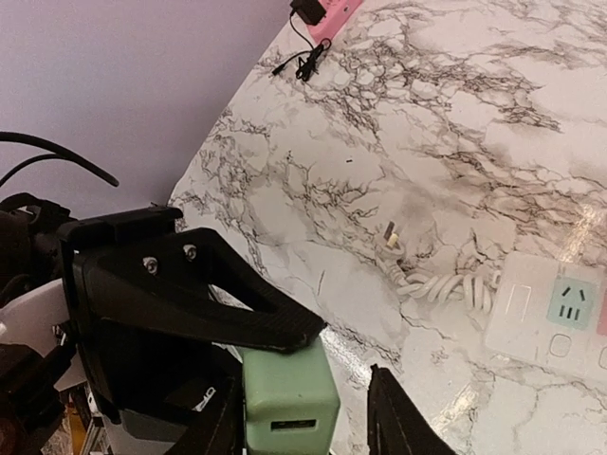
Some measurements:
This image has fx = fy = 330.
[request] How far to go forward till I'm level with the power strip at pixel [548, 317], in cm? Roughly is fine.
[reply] 7 centimetres
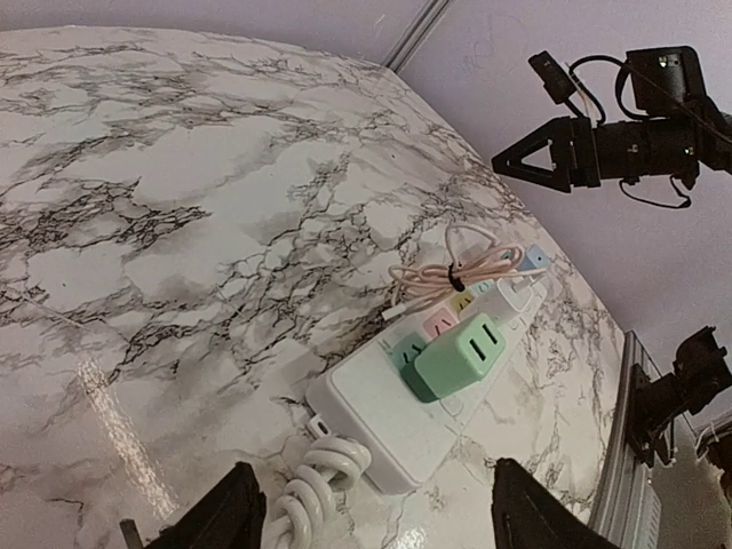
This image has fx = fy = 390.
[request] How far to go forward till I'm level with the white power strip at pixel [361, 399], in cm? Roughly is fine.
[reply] 8 centimetres
